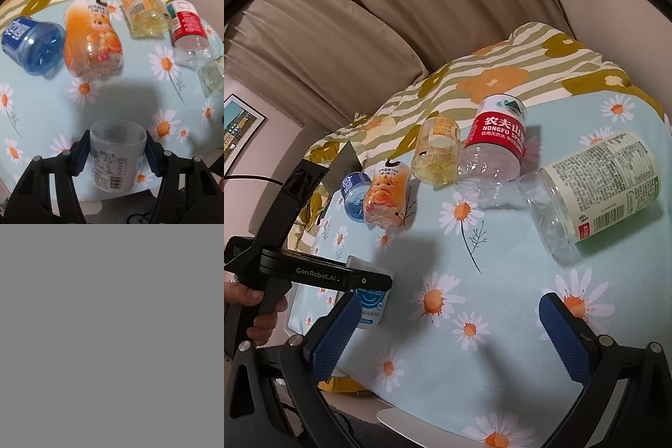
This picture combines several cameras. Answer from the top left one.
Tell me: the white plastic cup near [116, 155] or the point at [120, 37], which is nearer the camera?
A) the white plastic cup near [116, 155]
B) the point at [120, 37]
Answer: A)
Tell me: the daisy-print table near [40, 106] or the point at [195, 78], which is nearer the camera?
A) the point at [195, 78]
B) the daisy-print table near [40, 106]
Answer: B)
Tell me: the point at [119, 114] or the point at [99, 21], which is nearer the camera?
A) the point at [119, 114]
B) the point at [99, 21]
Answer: B)
